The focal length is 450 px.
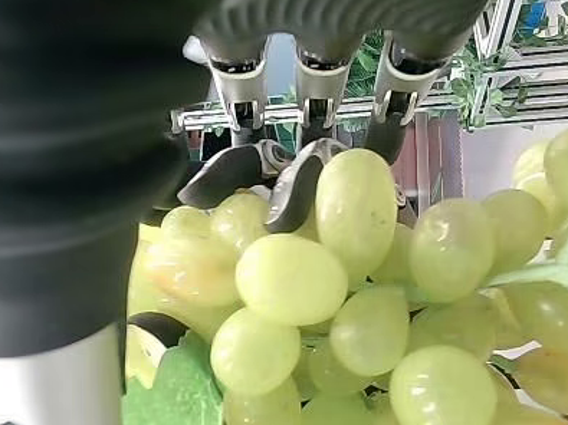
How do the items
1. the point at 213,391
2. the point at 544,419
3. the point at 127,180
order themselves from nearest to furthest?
the point at 127,180
the point at 544,419
the point at 213,391

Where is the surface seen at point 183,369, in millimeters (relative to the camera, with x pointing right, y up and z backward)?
(-32, -49, -134)

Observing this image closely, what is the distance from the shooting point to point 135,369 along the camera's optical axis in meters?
0.132

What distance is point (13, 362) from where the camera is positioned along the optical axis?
64mm

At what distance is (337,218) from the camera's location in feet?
0.372

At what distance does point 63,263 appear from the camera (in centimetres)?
6.0

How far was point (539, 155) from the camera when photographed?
132mm

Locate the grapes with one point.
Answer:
[354, 297]

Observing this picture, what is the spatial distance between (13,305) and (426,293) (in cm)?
9.4

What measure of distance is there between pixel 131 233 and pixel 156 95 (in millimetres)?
22

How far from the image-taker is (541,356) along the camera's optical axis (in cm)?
11.6

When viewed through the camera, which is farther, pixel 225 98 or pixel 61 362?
pixel 225 98

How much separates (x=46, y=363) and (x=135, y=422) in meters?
0.077

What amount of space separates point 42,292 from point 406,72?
10.3cm

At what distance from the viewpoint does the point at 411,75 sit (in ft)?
0.418

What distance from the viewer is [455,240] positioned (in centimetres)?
11.2

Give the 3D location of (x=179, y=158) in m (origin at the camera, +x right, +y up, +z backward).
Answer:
(-0.016, 0.008, -0.071)

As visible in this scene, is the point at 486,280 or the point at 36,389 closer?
the point at 36,389
